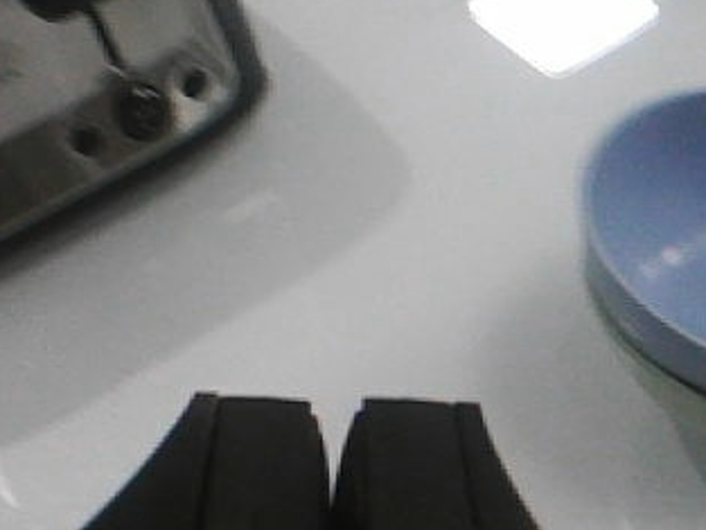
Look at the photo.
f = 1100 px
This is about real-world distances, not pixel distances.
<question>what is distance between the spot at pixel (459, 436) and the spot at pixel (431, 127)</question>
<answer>About 454 mm, straight-line.</answer>
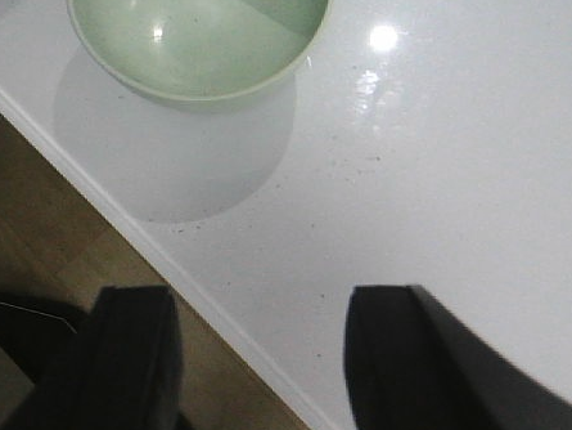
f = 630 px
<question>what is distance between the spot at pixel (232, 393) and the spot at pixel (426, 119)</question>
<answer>About 732 mm, straight-line.</answer>
